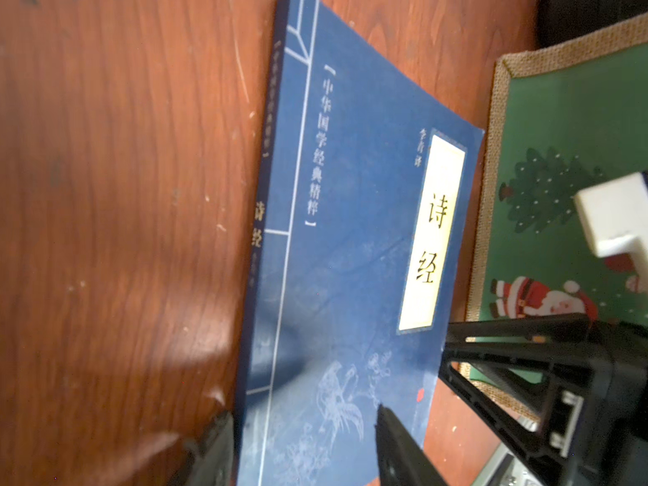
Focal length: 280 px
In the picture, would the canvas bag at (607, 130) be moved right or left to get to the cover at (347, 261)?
Left
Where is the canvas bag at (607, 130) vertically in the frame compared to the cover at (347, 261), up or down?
Up
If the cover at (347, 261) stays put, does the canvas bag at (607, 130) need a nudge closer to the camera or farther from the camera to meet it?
Closer
